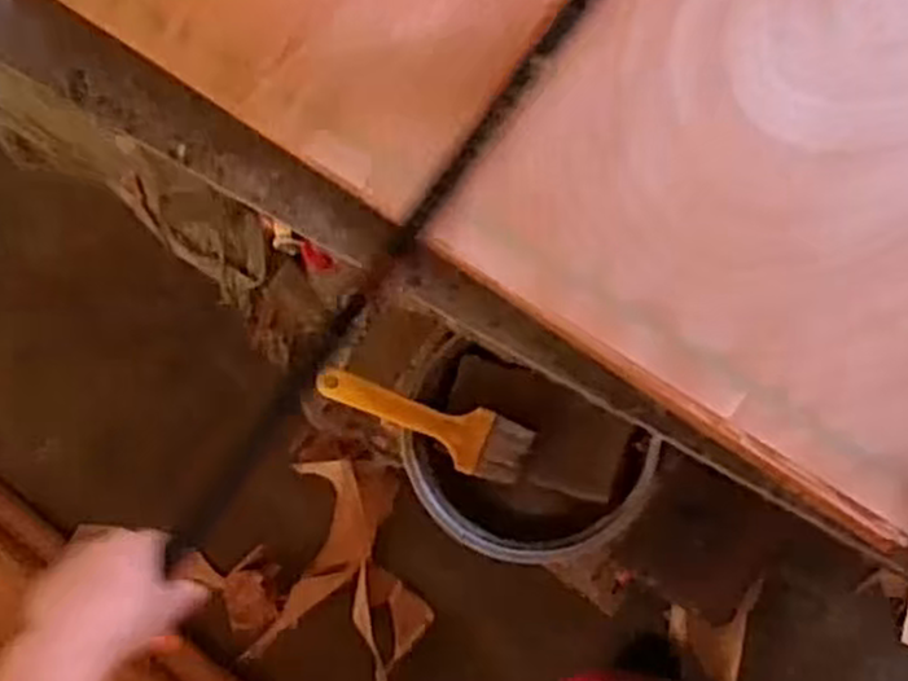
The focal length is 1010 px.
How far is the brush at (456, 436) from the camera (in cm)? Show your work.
Edges: (328, 374), (520, 465)
Actual size parallel to the image plane ≈ 15.5 cm
Size in the image = √((520 − 328)² + (465 − 374)²) = 212 px
Depth = focal length × actual size ÷ size in the image = 1010 × 15.5 ÷ 212 = 73.8 cm
